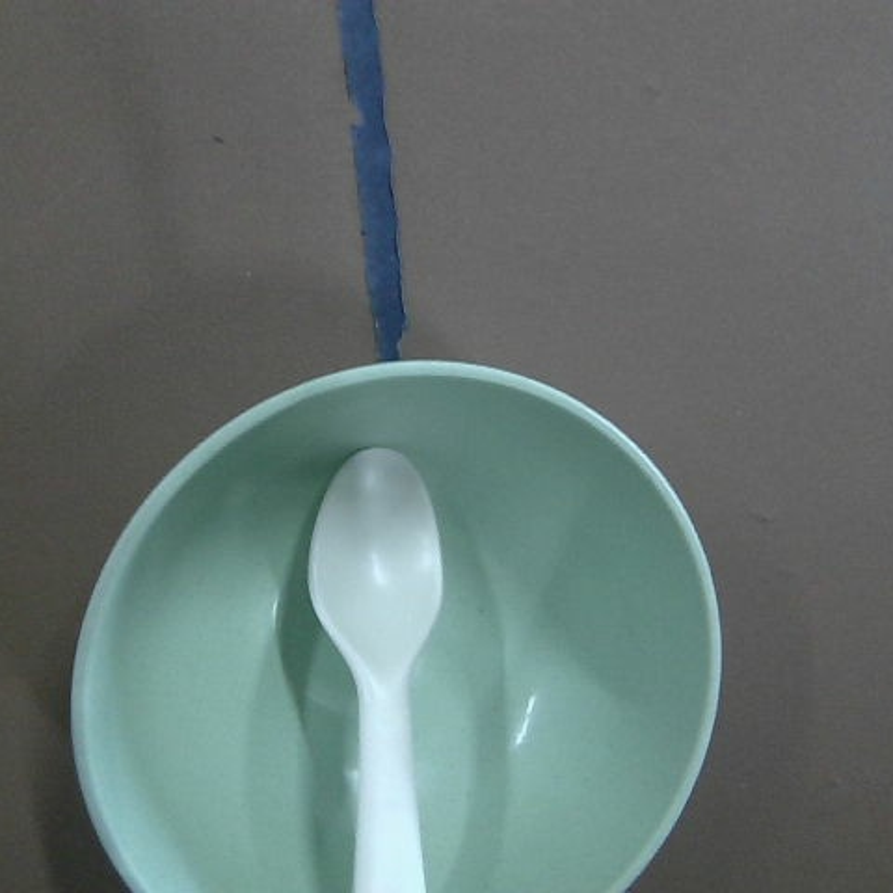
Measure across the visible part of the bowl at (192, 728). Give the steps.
Actual size: about 13.1 cm
Opposite edges: (82, 626), (719, 626)
Apparent size = 719 - 82 = 637 px
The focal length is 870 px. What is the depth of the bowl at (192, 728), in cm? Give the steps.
Distance from the camera = focal length * actual size / apparent size = 870 * 13.1 / 637 = 17.9 cm
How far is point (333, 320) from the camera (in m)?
0.219
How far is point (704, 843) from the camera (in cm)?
26.1
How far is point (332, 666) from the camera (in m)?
0.220
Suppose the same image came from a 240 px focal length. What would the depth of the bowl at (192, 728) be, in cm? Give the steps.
Distance from the camera = focal length * actual size / apparent size = 240 * 13.1 / 637 = 4.9 cm
